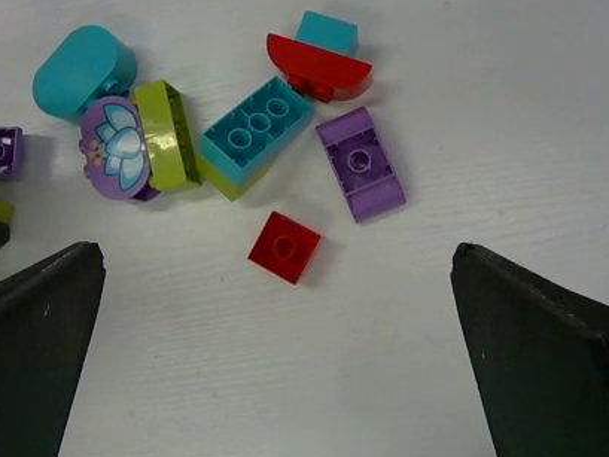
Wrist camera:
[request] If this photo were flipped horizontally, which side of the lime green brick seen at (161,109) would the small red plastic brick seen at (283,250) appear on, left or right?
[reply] Left.
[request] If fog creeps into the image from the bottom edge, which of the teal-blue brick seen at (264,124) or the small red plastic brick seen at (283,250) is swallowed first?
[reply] The small red plastic brick.
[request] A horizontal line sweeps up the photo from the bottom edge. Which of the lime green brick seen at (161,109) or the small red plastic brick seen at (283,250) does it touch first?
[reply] The small red plastic brick.
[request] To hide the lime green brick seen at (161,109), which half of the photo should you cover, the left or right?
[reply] Left.
